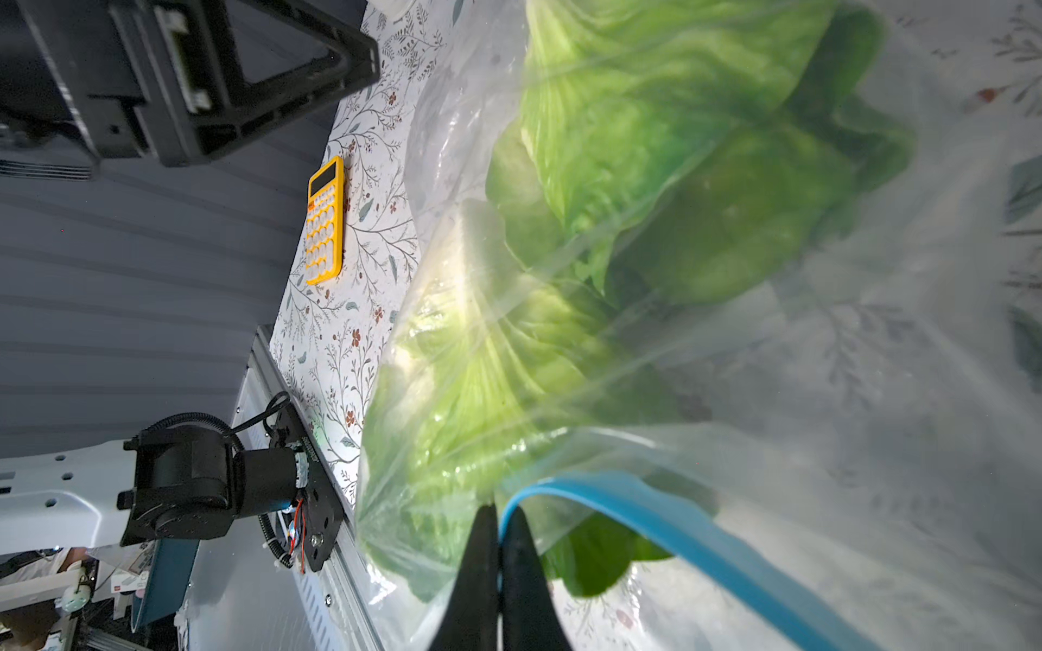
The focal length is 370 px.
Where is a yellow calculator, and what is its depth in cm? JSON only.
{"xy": [323, 227], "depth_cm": 45.0}
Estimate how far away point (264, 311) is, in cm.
61.7
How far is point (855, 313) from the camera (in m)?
0.137
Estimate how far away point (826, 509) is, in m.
0.135
